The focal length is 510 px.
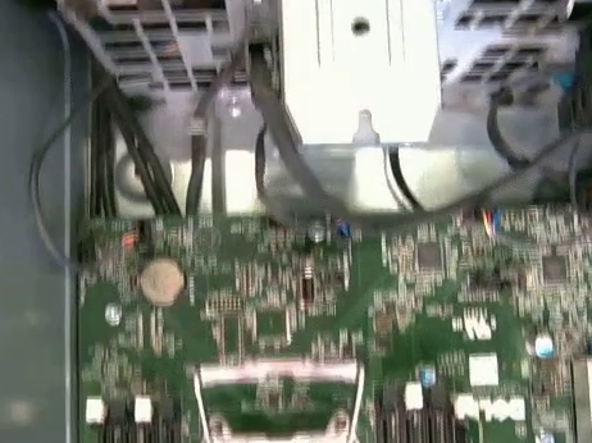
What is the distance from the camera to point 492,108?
239mm

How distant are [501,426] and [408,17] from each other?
17.9cm

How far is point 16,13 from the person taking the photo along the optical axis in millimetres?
184

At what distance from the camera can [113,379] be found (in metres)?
0.221

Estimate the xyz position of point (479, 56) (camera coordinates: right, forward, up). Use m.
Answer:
(0.079, 0.229, 0.071)

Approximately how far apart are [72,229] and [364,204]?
0.138 metres

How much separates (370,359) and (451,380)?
0.038 m

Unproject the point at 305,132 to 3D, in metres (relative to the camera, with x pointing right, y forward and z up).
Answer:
(0.003, 0.159, 0.027)

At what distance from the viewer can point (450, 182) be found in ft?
0.846

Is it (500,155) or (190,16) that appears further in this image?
(500,155)

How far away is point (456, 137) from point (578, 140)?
0.053 meters

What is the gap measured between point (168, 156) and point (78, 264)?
7.0 cm

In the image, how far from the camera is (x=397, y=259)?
9.33 inches

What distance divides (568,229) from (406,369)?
0.329ft

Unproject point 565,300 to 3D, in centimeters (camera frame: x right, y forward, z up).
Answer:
(12.4, 23.9, -3.7)

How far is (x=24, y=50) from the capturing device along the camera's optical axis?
0.624 ft

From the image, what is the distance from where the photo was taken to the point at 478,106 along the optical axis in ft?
0.869

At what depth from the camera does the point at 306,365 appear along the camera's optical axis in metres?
0.227

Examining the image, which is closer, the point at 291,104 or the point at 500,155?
the point at 291,104

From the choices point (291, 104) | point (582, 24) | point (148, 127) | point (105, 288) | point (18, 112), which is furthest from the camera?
point (148, 127)

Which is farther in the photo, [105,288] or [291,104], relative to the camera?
[105,288]

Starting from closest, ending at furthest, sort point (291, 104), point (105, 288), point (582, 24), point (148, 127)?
1. point (291, 104)
2. point (582, 24)
3. point (105, 288)
4. point (148, 127)

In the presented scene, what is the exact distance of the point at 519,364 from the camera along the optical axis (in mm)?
233
